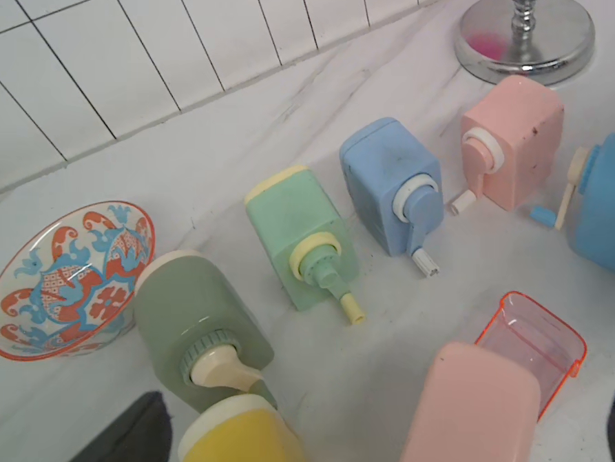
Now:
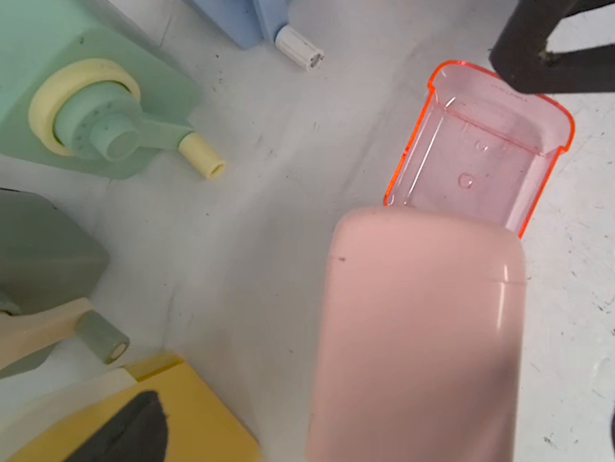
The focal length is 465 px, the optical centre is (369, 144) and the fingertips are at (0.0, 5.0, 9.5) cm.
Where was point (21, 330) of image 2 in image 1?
[237, 368]
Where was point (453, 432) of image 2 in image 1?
out of view
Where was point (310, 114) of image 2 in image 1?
[420, 305]
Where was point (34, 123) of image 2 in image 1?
[293, 256]
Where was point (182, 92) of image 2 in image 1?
[351, 269]
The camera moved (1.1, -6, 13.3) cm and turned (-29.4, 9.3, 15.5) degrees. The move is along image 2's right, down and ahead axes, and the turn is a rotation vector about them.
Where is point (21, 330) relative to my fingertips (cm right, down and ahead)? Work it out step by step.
Match in image 1: (237, 368)
Lens distortion: small
Without the rotation = (237, 368) rotated by (29.4, -9.3, -15.5) degrees = (202, 155)
Parallax in x = 202 - 21 = 181 px
Pixels from centre = 202 - 369 = -167 px
Depth = (focal length * move right - pixels from centre * move ahead) / parallax = (465 * 1.1 - (-167) * 13.3) / 181 = (511.5 - (-2221.1)) / 181 = 2732.6 / 181 = 15.1 cm
Right of the camera ≈ -11.4 cm
Down from the camera ≈ 5.7 cm
From the fingertips = (right, down, depth) - fingertips = (-11.4, 5.7, 15.1) - (0.0, 5.0, 9.5) = (-11.4, 0.7, 5.6) cm
Would closing now pinch that exact spot? no
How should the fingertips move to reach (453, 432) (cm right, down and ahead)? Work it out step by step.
Match in image 1: out of view, so can't triangulate
Estimated depth ≈ 10.7 cm
Right of the camera ≈ 1.9 cm
Down from the camera ≈ 6.2 cm
From the fingertips = (right, down, depth) - fingertips = (1.9, 6.2, 10.7) - (0.0, 5.0, 9.5) = (1.9, 1.2, 1.2) cm
Would closing now pinch that exact spot? maybe
